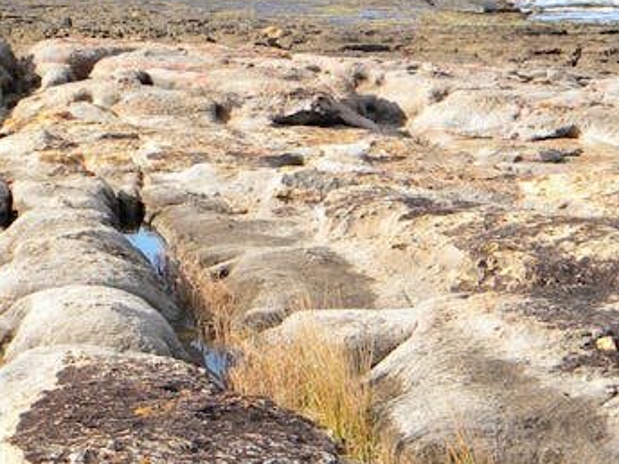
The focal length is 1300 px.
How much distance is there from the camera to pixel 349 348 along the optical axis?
315 inches

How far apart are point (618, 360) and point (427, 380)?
1067 millimetres

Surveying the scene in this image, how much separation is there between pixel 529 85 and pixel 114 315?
11.1m

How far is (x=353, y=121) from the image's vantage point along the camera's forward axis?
52.7ft

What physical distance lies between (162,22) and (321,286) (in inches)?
715

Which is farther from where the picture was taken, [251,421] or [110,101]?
[110,101]

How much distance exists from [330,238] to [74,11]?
18900 millimetres

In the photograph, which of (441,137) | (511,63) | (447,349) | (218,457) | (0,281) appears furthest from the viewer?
(511,63)

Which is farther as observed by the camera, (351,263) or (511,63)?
(511,63)

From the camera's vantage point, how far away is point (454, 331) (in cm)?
793

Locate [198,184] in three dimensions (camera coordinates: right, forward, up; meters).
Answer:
(-1.07, 12.50, 0.46)

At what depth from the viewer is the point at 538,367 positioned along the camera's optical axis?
7351 millimetres

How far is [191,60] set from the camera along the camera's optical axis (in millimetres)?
18849

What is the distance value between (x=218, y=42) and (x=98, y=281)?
15.9 metres

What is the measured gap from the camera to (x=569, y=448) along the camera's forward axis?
666 centimetres

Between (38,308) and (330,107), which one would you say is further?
(330,107)

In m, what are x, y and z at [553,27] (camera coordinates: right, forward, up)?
(4.93, 26.30, 4.14)

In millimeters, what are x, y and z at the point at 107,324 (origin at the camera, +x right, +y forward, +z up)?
(-1180, 7545, -540)

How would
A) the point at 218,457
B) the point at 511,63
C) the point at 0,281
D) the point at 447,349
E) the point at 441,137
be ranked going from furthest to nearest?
the point at 511,63 → the point at 441,137 → the point at 0,281 → the point at 447,349 → the point at 218,457

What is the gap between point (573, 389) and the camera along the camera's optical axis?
7.11m

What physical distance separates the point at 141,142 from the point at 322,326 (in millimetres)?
6383

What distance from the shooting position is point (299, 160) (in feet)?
44.0

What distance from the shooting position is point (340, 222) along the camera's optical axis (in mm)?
10697
